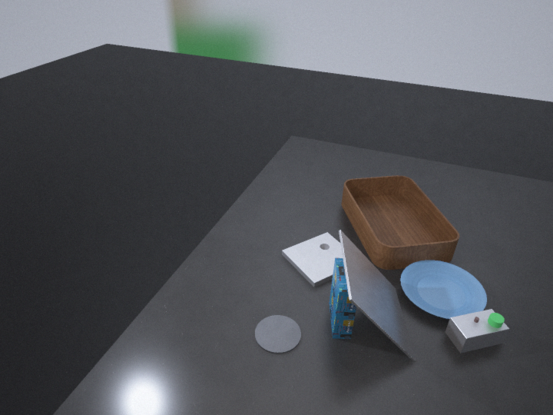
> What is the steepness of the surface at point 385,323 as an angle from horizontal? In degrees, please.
around 49°
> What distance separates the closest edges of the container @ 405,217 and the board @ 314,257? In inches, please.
around 1.2 inches
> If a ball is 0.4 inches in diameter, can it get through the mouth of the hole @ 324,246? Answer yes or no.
yes
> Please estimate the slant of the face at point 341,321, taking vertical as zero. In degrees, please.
around 0°
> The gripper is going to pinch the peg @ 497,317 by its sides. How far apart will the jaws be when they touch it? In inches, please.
around 1.0 inches
